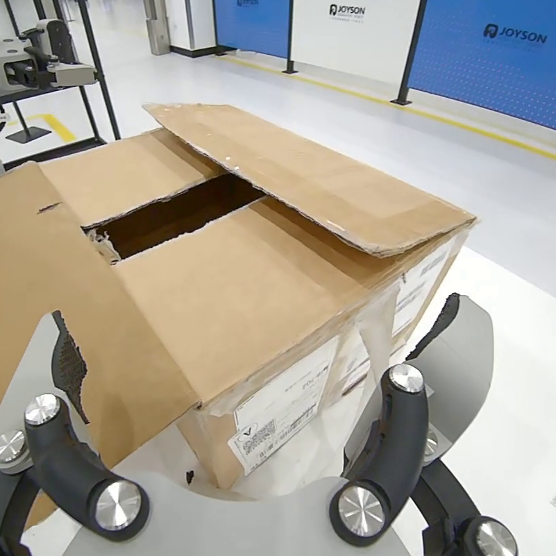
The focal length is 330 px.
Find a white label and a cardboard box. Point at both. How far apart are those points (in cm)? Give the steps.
White label: at (275, 412), depth ≈ 21.5 cm
Cardboard box: at (213, 257), depth ≈ 21.8 cm
Difference across the image ≈ 10.9 cm
Depth difference = 21.8 − 21.5 = 0.3 cm
Total distance = √(difference across the image² + depth difference²) = √(10.9² + 0.3²) = 10.9 cm
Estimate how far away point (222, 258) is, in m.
0.217
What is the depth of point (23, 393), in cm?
8.7
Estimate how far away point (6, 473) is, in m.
0.075
